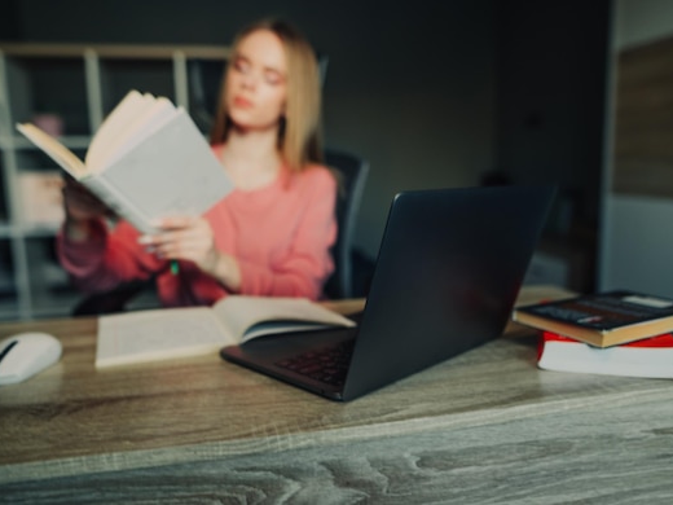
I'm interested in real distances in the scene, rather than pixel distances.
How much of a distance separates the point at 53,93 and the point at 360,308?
11.7 ft

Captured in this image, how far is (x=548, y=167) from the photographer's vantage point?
12.6 feet

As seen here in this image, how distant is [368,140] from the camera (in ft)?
15.0

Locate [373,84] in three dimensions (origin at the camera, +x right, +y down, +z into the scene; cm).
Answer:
(29, -133, 450)

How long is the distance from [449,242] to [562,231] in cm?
292

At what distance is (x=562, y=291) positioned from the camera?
48.4 inches

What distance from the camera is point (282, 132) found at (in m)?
1.66

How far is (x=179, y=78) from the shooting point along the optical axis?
2.82 meters

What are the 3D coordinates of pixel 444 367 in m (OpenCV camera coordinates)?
(0.14, 0.15, 0.76)

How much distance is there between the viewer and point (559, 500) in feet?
2.13

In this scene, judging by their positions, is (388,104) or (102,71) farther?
(388,104)

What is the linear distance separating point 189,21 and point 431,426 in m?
4.13

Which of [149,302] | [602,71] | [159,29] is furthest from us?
[159,29]

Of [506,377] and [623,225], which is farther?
[623,225]

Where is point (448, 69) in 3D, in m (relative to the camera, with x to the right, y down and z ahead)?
(0.91, -1.49, 4.60)

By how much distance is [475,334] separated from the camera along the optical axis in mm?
817

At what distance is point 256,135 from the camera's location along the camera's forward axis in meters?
1.62

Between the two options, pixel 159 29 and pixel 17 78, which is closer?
pixel 17 78

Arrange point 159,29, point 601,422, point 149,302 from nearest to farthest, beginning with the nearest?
point 601,422
point 149,302
point 159,29

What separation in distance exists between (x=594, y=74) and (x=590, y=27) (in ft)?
0.92

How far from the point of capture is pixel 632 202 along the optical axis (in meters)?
2.48

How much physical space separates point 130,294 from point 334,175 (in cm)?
67

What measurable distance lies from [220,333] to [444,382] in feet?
1.25
